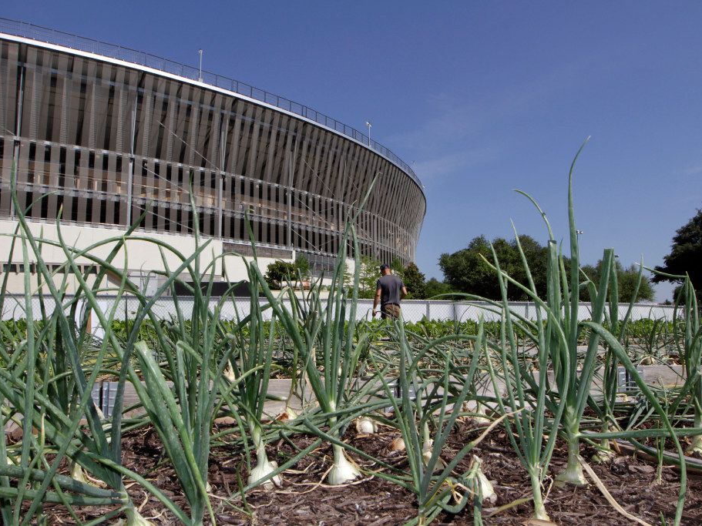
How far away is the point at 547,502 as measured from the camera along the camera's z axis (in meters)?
1.20

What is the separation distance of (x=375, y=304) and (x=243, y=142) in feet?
126

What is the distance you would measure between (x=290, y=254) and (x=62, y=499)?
43.7m

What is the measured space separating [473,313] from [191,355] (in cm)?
1482

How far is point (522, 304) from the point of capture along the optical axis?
11357mm

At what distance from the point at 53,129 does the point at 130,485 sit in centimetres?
3999

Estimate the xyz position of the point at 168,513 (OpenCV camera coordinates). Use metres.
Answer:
(-0.41, 0.57, 1.22)

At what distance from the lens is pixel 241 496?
115 cm

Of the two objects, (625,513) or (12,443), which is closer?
(625,513)

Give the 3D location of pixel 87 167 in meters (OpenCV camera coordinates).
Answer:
(-17.91, -6.50, 36.55)

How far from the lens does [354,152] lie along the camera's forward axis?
50.5 metres

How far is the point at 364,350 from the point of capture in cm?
331

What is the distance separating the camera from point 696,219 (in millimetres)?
39743

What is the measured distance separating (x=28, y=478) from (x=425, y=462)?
2.92 ft

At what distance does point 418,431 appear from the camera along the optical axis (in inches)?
56.0

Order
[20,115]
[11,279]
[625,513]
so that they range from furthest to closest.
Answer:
[20,115]
[11,279]
[625,513]

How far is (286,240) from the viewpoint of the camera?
45.7 meters

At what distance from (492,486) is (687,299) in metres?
0.88

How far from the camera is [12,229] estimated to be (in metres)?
29.3

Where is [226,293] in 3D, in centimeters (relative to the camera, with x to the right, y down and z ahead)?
(-34, 8, 145)

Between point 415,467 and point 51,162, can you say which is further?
point 51,162

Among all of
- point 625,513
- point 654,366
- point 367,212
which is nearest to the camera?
point 625,513

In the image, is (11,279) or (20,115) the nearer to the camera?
(11,279)
